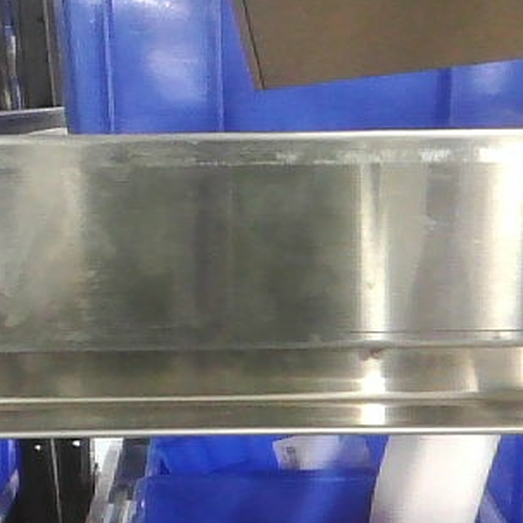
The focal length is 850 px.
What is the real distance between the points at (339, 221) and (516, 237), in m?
0.06
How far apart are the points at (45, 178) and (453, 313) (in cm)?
13.5
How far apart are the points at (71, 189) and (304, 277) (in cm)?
7.8
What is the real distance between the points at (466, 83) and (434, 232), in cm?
28.3
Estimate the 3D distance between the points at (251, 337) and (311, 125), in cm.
27.7
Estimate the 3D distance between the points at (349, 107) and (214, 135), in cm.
8.3
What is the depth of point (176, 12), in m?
0.51
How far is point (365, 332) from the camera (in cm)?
27.4
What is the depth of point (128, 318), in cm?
27.5
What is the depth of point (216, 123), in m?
0.52
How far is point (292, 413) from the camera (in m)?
0.31
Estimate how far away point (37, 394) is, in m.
0.31
